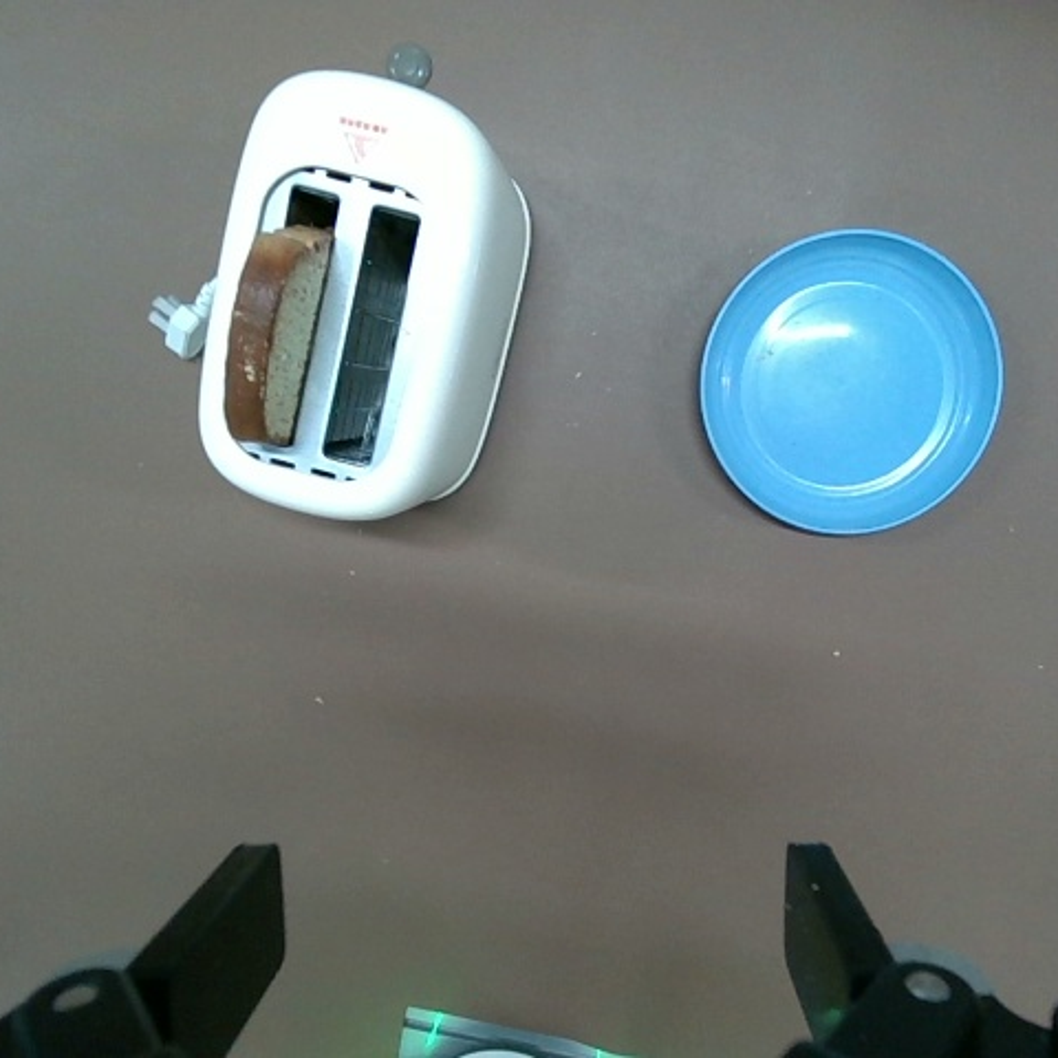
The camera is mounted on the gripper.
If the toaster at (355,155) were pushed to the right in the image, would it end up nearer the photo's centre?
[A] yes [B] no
[A]
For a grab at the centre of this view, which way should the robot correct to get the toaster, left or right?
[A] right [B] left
[B]
